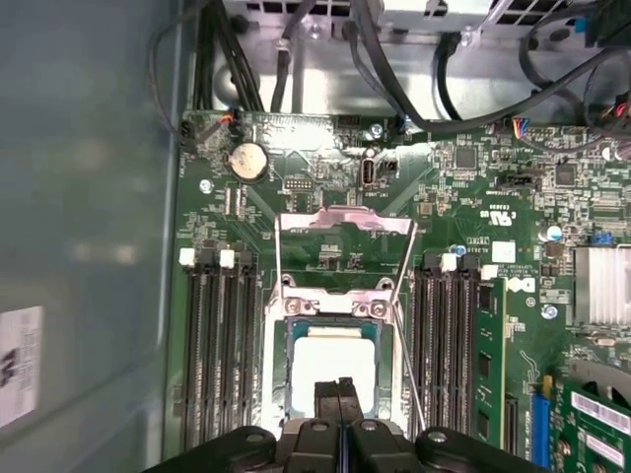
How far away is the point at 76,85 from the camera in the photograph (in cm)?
12.7

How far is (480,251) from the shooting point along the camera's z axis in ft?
0.721

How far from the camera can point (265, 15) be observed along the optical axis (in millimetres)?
233

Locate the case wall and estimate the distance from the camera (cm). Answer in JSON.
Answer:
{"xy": [90, 247], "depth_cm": 13.9}

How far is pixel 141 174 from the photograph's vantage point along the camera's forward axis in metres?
0.179

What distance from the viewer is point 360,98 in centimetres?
23.8

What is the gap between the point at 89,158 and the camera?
0.445 ft

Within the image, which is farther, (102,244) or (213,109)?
(213,109)

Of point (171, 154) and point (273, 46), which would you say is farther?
point (273, 46)

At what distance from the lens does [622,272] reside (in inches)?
8.26

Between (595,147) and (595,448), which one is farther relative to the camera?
(595,147)

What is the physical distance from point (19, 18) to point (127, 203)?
3.09 inches

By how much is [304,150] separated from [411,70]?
0.286 feet

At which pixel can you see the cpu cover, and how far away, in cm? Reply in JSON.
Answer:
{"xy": [323, 218], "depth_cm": 16.5}

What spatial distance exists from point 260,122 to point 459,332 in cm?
16.1

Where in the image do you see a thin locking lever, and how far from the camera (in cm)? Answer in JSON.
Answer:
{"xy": [413, 378], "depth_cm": 21.1}

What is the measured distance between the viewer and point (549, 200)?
0.729ft

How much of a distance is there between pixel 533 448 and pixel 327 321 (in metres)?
0.133

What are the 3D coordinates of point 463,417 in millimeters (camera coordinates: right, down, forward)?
(82, 96, 211)

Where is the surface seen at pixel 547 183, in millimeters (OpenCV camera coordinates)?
(134, -33, 223)

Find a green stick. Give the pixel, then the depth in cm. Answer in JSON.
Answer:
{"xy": [488, 365], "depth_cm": 19.5}
